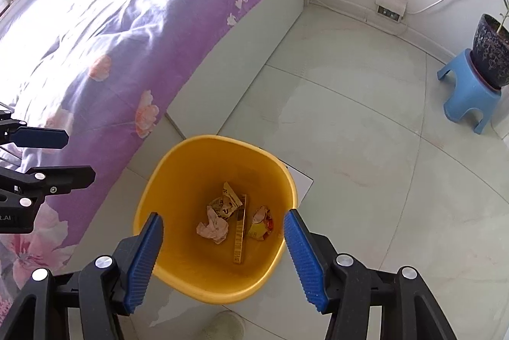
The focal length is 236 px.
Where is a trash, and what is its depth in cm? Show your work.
Pixel: (212, 229)
Edges: (207, 239), (219, 216)
Size in pixels = sqrt((219 - 207)^2 + (239 - 216)^2) = 26 px
True size: about 5.4 cm
Depth = focal length * true size / size in pixels = 236 * 5.4 / 26 = 49.0 cm
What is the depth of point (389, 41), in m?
0.802
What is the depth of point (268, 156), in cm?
31.4
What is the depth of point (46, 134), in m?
0.161
